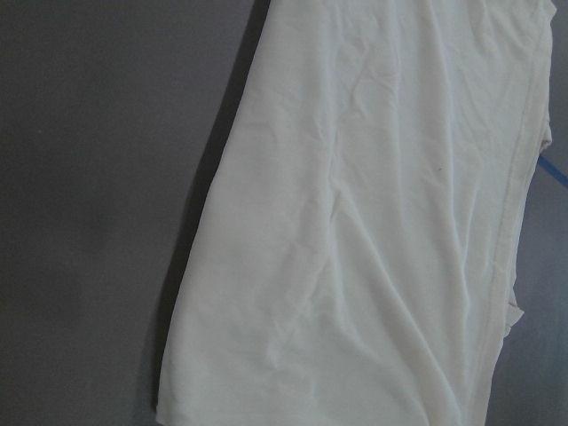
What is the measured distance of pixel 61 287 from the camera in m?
0.15

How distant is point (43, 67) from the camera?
0.15 m

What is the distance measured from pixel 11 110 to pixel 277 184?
0.344 ft

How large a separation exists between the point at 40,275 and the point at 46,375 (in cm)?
3.8

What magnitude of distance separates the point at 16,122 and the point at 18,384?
0.10 meters

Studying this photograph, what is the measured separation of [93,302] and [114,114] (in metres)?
0.07

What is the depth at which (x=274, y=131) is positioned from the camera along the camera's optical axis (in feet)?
0.61

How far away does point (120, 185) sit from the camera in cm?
16.1

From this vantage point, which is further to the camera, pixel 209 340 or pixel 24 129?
pixel 209 340

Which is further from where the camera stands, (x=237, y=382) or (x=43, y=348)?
(x=237, y=382)

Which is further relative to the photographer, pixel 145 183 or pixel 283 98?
pixel 283 98

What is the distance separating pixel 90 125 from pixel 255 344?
0.367 feet

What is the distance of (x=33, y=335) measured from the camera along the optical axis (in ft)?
0.50

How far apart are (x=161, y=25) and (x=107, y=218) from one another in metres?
0.08

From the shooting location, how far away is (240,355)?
17.9 cm

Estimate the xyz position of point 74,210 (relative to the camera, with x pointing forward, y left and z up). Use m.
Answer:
(0.155, 0.079, 0.002)

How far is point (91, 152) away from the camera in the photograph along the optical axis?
0.516ft

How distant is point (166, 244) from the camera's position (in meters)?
0.17

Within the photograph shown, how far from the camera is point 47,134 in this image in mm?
151

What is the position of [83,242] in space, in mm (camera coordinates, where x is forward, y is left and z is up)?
(157, 76, -10)

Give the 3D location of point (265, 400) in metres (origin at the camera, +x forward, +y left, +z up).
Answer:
(0.185, 0.008, -0.083)
